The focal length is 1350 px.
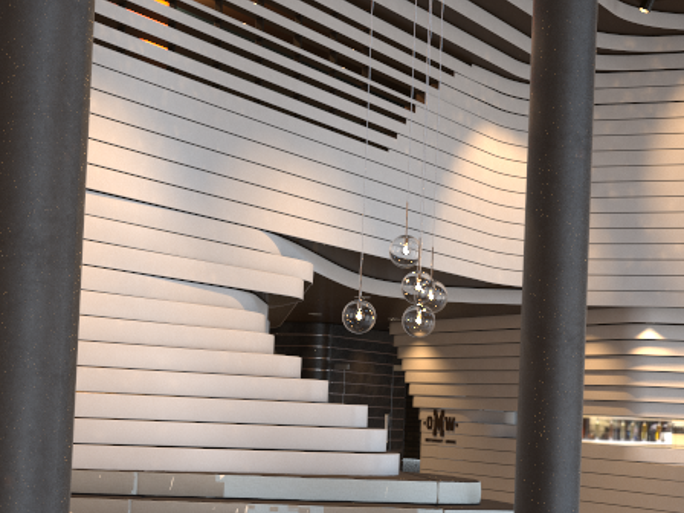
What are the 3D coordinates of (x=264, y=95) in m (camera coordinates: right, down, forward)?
(-0.66, -1.35, 11.48)

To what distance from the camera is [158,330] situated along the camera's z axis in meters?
9.86

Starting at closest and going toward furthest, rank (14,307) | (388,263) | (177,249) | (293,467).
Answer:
(14,307)
(293,467)
(177,249)
(388,263)

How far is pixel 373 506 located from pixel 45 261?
18.7 ft

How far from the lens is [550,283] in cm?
785

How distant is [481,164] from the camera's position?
49.7 ft

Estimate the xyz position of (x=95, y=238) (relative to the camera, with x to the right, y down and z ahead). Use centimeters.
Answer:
(-176, -12, 958)

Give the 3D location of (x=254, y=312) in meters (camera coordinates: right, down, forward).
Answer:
(-0.72, 0.46, 10.94)

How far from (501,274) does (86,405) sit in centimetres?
723

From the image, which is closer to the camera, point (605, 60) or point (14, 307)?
point (14, 307)

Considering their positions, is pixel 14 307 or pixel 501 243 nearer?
pixel 14 307

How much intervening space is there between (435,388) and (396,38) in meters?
7.18

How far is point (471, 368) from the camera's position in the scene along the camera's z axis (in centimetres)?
1866

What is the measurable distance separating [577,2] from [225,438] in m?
3.91

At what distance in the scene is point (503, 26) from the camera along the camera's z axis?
48.0 ft

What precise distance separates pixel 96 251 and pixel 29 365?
562cm

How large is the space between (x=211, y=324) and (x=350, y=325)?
3.85 m

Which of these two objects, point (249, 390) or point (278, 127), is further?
point (278, 127)

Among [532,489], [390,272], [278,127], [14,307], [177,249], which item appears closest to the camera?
[14,307]

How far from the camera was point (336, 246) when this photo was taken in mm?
12484

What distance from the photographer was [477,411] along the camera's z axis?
18782mm

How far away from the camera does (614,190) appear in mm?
15785

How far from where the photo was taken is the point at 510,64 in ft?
50.4
